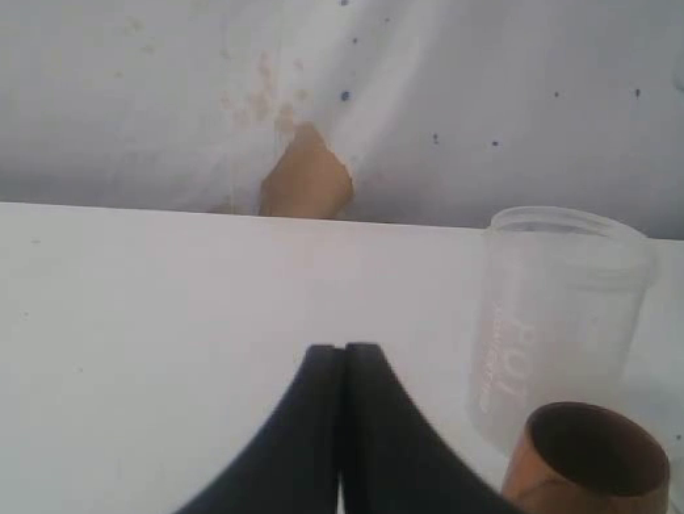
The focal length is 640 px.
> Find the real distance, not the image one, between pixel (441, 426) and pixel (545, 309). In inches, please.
~4.7 inches.
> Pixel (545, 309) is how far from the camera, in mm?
~374 millimetres.
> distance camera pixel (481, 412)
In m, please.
~0.430 metres.
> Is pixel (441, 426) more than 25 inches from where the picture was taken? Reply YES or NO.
NO.
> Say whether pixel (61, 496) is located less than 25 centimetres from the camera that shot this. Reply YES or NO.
NO.
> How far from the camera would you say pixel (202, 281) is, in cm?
~59.7 centimetres.
